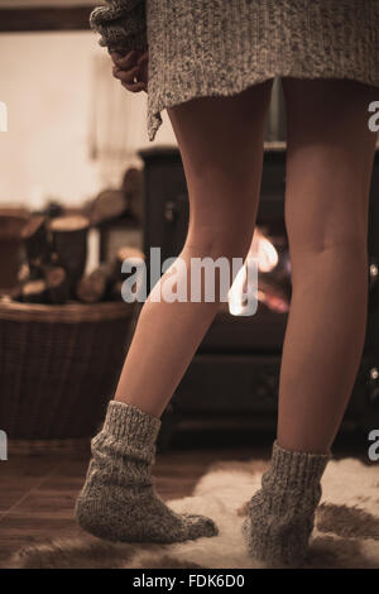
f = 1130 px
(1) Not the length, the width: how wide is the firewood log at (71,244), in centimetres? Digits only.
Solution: 8.5
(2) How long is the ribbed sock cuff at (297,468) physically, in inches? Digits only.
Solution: 3.0
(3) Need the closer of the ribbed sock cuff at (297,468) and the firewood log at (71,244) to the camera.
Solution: ribbed sock cuff
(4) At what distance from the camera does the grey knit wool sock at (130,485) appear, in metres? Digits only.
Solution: 1.712
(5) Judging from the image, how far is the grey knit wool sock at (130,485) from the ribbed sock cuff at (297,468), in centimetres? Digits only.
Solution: 26.4
